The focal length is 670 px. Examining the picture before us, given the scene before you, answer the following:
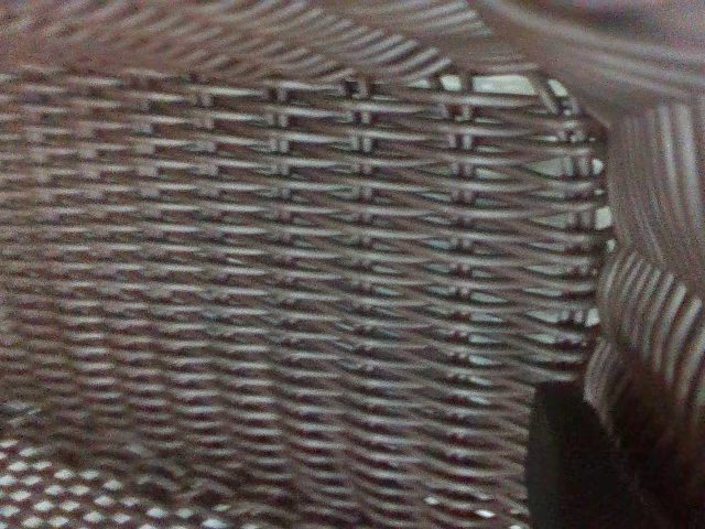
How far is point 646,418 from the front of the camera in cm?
12.1

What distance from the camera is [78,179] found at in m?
0.20

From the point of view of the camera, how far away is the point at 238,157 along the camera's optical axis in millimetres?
179

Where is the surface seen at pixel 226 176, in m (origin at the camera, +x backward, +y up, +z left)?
(-0.181, 0.025, 0.032)

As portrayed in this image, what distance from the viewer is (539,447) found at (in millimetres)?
117

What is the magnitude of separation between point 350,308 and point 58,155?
0.326 ft

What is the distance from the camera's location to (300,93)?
0.17 m

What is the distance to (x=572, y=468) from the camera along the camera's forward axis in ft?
0.32

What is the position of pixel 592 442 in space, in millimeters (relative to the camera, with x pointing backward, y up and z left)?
(-103, -26, -37)

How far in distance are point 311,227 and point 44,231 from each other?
9.3cm

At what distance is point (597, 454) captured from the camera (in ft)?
0.33

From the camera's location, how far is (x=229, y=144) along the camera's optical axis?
179 millimetres

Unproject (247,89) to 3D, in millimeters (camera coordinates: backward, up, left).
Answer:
(-171, 46, 25)

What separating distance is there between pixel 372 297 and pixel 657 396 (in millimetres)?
78

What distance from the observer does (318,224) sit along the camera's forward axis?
0.18 m
